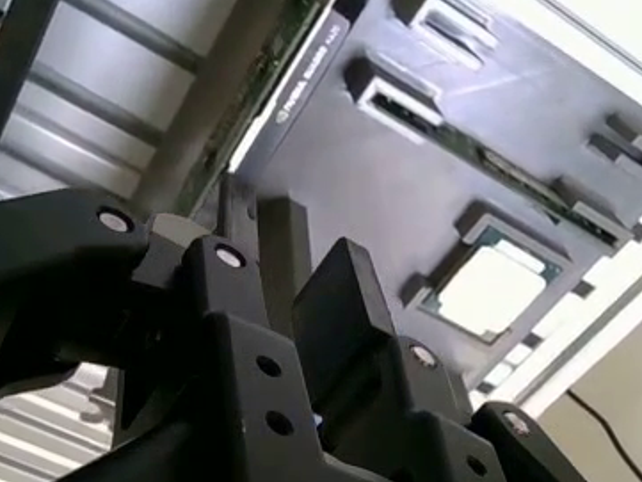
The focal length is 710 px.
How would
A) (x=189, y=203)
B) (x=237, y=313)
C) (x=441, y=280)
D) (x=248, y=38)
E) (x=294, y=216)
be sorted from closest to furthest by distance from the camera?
(x=237, y=313)
(x=189, y=203)
(x=248, y=38)
(x=294, y=216)
(x=441, y=280)

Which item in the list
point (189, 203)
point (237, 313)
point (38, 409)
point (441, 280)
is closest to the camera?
point (237, 313)

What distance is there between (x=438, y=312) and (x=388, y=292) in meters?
0.03

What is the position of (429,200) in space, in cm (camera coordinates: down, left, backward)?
(-1.9, -5.1, -34.0)

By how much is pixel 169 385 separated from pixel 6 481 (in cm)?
39.3

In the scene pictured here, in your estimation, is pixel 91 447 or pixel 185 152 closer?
pixel 185 152

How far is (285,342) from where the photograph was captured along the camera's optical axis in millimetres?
96

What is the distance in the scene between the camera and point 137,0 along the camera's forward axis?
0.29m

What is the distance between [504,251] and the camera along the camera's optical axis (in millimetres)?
342

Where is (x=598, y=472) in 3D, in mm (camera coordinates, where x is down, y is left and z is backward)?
(563, -670, -1745)

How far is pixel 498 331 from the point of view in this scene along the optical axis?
0.36 meters

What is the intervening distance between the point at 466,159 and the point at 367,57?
61 mm

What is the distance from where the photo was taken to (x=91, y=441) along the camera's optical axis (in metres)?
0.41

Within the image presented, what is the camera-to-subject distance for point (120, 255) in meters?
0.10

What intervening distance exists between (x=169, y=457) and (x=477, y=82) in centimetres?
26.8

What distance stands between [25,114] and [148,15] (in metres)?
0.07

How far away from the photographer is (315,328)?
140 millimetres

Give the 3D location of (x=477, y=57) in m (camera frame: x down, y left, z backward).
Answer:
(-0.072, -0.061, -0.285)

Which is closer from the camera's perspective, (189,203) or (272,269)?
(189,203)

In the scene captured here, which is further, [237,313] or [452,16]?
[452,16]

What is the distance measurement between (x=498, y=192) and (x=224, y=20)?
0.489 ft

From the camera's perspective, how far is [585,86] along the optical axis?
12.56 inches

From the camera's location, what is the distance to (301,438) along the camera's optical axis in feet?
0.26
